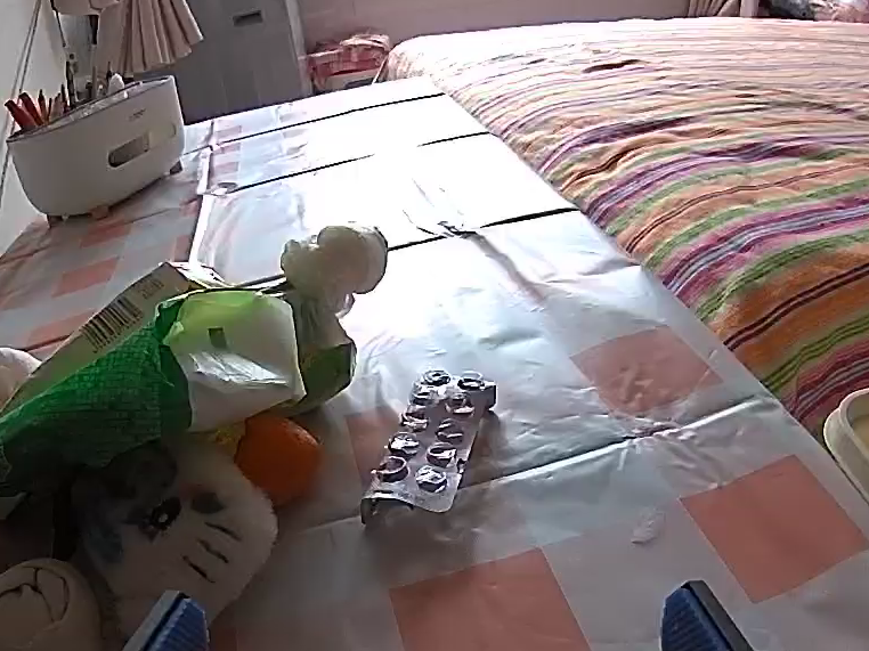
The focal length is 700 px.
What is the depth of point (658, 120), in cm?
64.7
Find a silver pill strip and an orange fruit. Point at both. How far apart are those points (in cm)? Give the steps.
Silver pill strip: pixel (430, 460), depth: about 27.0 cm
Orange fruit: pixel (278, 456), depth: about 26.2 cm
Difference across the image: about 5.8 cm
Depth difference = 27.0 - 26.2 = 0.8 cm
Straight-line distance = sqrt(difference across the image^2 + depth difference^2) = sqrt(5.8^2 + 0.8^2) = 5.9 cm
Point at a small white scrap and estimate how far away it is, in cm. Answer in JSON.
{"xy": [644, 527], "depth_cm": 24.7}
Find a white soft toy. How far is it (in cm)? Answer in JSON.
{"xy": [194, 536], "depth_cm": 21.9}
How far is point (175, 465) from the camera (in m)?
0.235
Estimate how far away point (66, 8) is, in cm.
134.5
